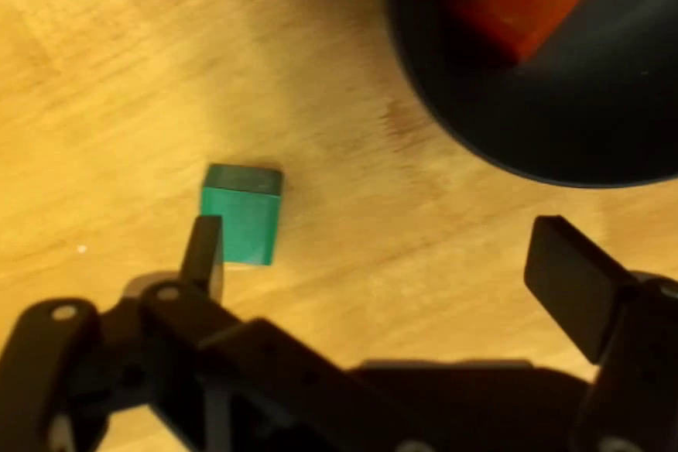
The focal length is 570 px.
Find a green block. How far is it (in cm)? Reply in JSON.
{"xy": [241, 188], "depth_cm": 26.2}
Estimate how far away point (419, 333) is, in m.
0.328
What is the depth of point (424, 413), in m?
0.082
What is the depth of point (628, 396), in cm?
7.9
